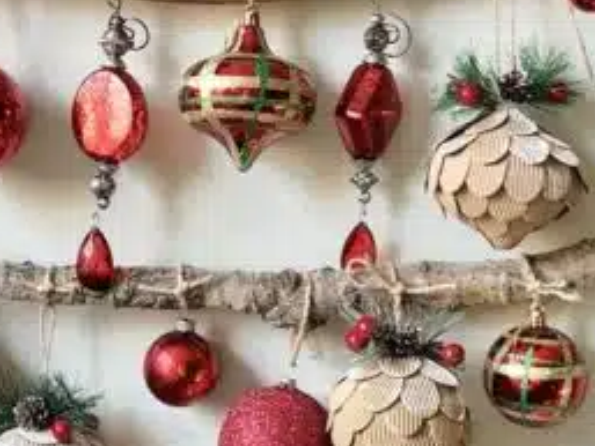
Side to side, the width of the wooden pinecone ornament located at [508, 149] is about 7.0 centimetres.
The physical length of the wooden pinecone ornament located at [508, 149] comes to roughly 10.4 centimetres.
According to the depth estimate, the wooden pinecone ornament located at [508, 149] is 111.0 centimetres from the camera.
